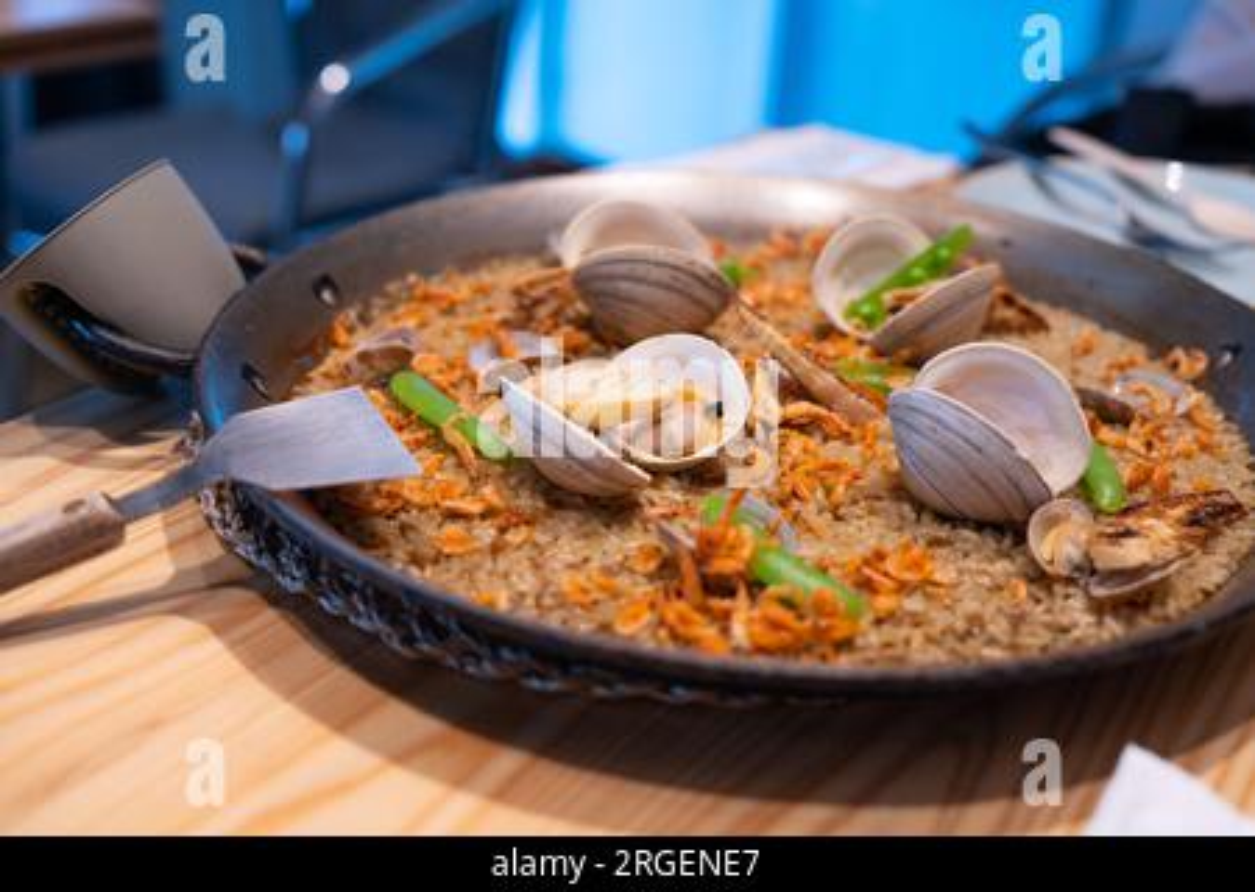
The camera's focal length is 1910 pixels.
Which has the lower depth value, the metal spatula blade located at (288,450) or the pan handle located at (124,344)? The metal spatula blade.
In terms of distance to the camera, which is greater: the white napkin located at (821,157) or the clam shell located at (988,433)? The white napkin.
Let me know whether the clam shell located at (988,433) exceeds 50 mm in width. Yes or no? Yes.
